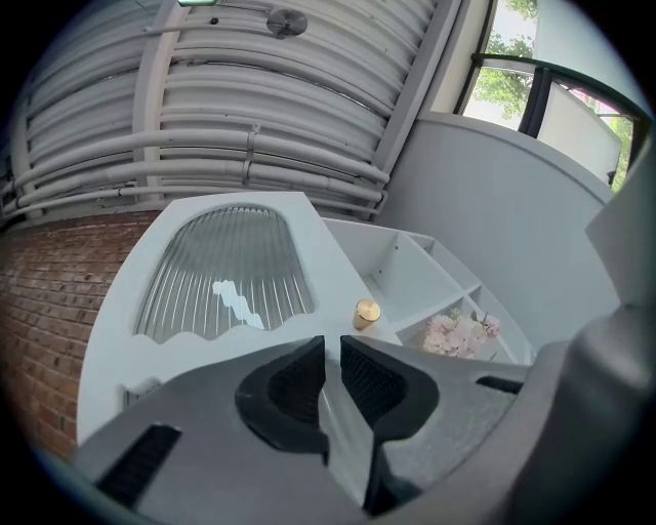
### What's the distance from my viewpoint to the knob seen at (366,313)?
approximately 11.9 centimetres

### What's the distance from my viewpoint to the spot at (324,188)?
approximately 96.2 centimetres

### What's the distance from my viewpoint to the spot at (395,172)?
approximately 125.3 centimetres

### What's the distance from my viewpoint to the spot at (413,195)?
approximately 111.8 centimetres

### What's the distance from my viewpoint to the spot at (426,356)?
approximately 6.4 centimetres

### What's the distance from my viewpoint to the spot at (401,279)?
approximately 55.7 centimetres

